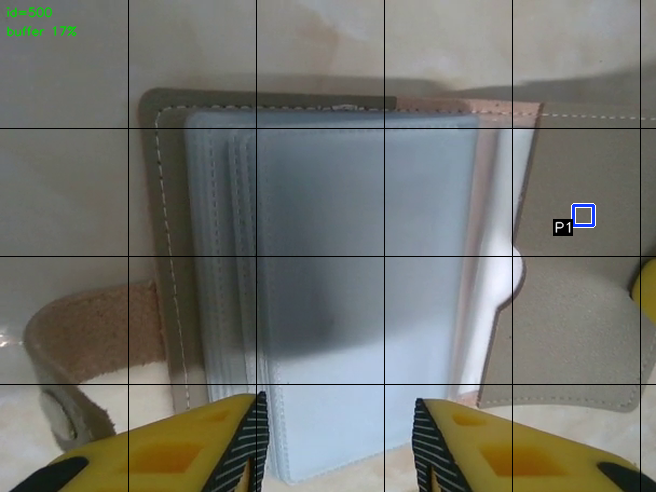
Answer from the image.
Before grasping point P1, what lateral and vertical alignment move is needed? 7.4 cm to the right and 2.8 cm up to line up with point P1.
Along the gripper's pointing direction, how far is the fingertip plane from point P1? 5.4 cm more.
